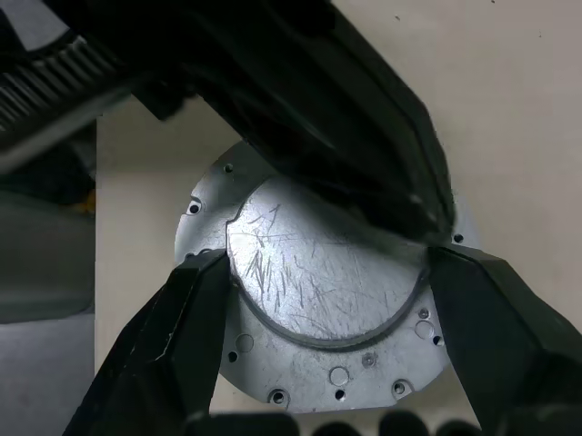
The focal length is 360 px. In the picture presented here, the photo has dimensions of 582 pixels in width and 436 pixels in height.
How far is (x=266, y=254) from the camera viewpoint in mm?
97

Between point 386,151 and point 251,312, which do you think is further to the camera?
point 251,312

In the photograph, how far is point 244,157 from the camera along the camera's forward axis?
110 millimetres

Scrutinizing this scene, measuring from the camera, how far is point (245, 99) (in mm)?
67

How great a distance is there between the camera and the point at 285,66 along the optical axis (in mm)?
61

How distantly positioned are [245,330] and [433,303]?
0.05 m

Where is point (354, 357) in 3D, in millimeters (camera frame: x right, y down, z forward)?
(16, 33, 90)

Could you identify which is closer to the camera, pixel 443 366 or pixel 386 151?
pixel 386 151

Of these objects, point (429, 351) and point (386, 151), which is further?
point (429, 351)

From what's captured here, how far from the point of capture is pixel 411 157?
2.68 inches

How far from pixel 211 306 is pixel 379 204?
0.141 feet

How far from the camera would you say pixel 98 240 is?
140 millimetres

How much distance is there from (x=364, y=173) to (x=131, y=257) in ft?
0.35

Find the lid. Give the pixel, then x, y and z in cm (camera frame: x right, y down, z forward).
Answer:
[318, 273], at (0.8, 1.3, 9.4)

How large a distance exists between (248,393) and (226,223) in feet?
0.15

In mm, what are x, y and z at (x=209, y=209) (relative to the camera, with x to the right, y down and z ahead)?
(-23, -4, 105)

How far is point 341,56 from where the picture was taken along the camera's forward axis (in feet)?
0.21

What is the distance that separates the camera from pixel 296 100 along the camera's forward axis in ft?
0.21
